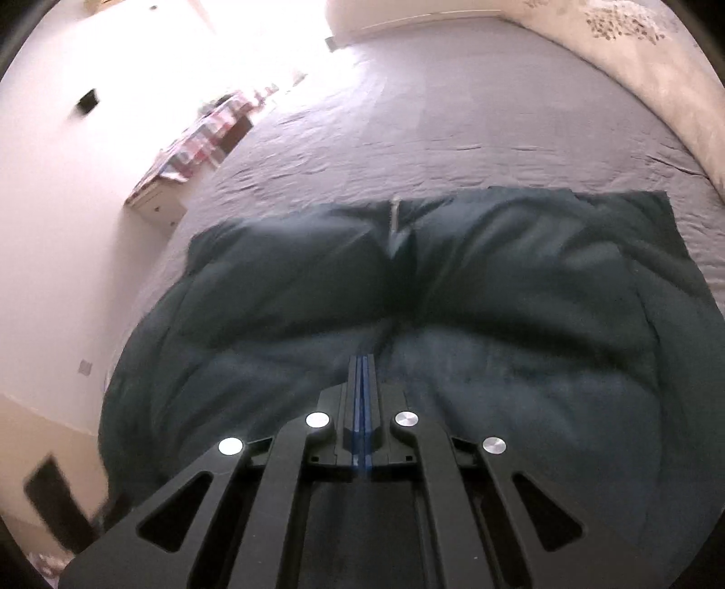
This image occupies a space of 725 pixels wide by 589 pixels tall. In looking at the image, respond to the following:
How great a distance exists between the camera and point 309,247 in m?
0.17

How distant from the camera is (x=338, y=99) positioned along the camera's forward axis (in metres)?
0.54

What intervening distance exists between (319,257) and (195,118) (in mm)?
2293

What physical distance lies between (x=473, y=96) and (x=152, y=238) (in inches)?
70.59

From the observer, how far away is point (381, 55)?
701 millimetres

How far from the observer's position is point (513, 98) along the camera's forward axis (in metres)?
0.32

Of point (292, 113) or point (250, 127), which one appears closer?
point (292, 113)

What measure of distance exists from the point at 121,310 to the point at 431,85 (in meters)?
1.77

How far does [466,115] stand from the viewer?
0.33m

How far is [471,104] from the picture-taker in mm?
340

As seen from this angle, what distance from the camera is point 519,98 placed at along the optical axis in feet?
1.03

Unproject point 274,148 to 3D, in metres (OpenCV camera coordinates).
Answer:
(-0.174, -0.303, 0.498)

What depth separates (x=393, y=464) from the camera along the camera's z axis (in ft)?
0.21

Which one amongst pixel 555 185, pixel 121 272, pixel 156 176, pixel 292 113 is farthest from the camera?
pixel 121 272

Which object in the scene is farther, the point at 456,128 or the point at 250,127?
the point at 250,127

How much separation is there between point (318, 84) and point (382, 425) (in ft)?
3.19

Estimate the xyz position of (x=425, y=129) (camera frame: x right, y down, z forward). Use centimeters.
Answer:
(9.2, -23.5, 33.4)

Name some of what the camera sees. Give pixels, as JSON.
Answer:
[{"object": "zipper", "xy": [394, 222]}, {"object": "jacket", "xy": [521, 294]}]
